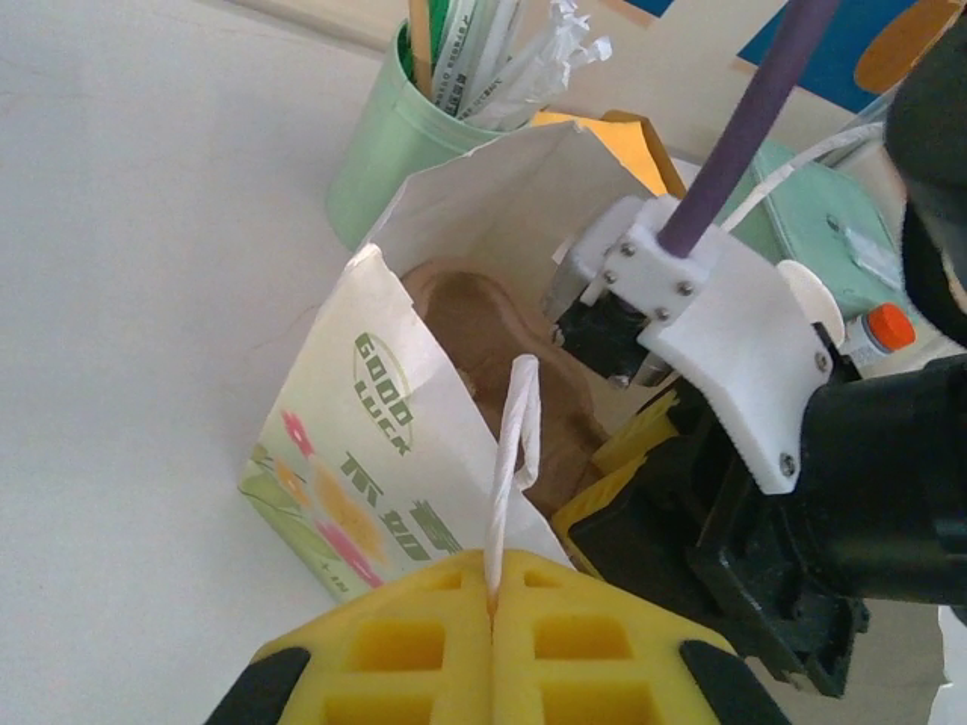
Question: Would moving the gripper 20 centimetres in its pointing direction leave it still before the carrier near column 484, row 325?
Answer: No.

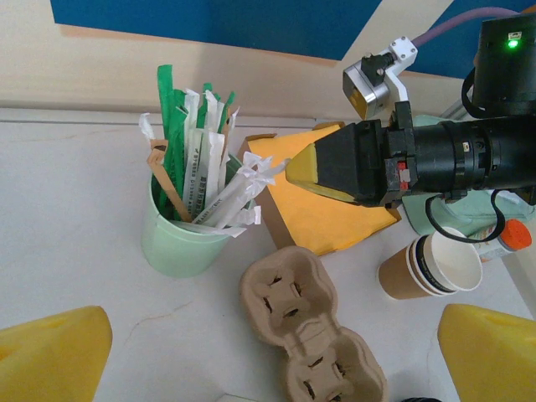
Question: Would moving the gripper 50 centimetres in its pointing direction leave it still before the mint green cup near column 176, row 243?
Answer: No.

